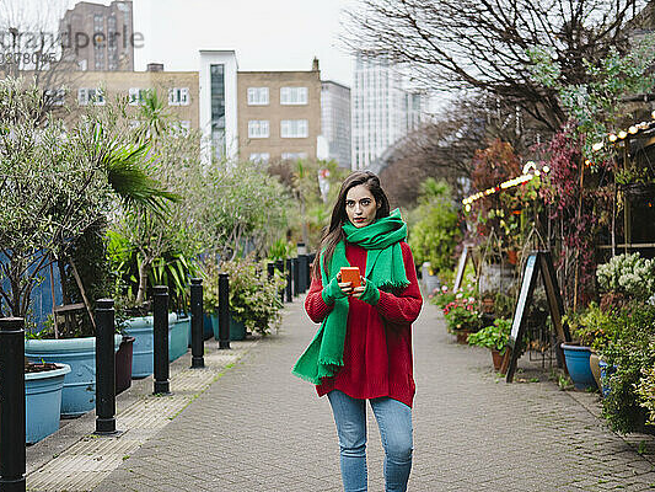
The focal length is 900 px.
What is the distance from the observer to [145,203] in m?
10.1

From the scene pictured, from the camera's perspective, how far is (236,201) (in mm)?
21799

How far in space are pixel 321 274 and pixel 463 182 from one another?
2591 centimetres

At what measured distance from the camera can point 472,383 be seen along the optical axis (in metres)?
10.2

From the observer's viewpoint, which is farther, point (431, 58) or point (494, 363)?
point (431, 58)

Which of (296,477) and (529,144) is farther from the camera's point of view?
(529,144)

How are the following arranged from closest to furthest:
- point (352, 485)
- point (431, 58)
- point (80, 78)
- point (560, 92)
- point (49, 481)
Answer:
point (352, 485), point (49, 481), point (560, 92), point (431, 58), point (80, 78)

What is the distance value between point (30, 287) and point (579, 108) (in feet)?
20.8

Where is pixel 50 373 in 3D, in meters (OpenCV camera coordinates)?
(-2.21, 1.02, 7.20)

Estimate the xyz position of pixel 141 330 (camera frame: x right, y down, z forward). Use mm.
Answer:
(-2233, 1013, 10814)

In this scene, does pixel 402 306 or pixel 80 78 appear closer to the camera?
pixel 402 306

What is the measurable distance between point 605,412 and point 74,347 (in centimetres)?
472

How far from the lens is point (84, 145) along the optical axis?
8.22 meters

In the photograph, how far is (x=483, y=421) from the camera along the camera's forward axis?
7.94 m

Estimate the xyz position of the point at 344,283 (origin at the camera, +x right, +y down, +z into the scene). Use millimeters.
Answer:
(79, 171, 4097)

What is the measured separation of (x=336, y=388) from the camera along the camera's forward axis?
14.1 feet

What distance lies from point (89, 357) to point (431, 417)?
3.24 metres

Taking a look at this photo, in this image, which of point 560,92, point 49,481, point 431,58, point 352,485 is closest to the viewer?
point 352,485

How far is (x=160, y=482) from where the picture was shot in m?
5.88

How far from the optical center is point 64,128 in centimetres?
837

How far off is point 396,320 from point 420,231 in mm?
23614

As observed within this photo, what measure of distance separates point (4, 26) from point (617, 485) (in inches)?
899

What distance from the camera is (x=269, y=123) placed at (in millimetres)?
71912
